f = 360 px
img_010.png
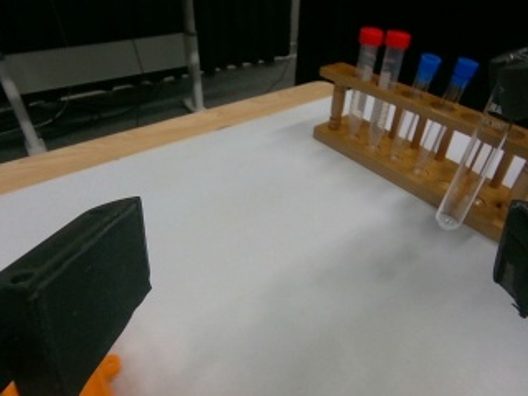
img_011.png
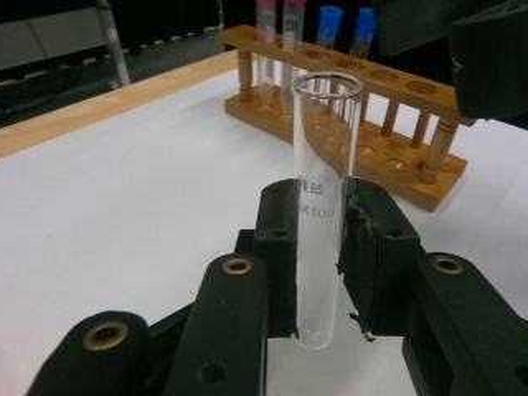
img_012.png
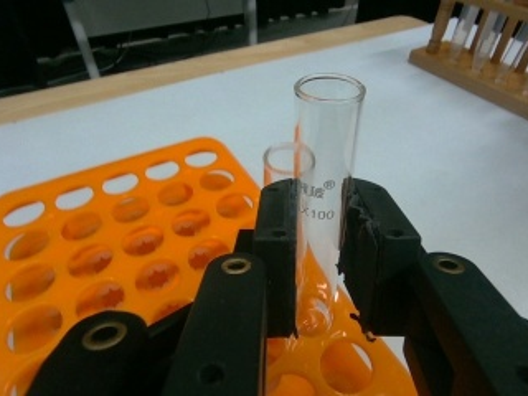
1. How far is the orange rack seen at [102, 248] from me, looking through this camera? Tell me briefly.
The orange rack seen at [102, 248] sits 16.3cm from the camera.
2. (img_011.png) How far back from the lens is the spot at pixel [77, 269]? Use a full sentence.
Looking through the camera, the spot at pixel [77, 269] is about 24.2cm away.
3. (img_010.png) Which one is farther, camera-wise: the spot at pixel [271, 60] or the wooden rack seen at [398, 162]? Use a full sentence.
Of the spot at pixel [271, 60] and the wooden rack seen at [398, 162], the one farther from the camera is the spot at pixel [271, 60].
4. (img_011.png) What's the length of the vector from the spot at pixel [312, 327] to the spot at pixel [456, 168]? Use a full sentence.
The 3D distance between the spot at pixel [312, 327] and the spot at pixel [456, 168] comes to 24.2cm.
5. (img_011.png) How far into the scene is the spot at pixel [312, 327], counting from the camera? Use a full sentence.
The distance between the lens and the spot at pixel [312, 327] is 11.7cm.
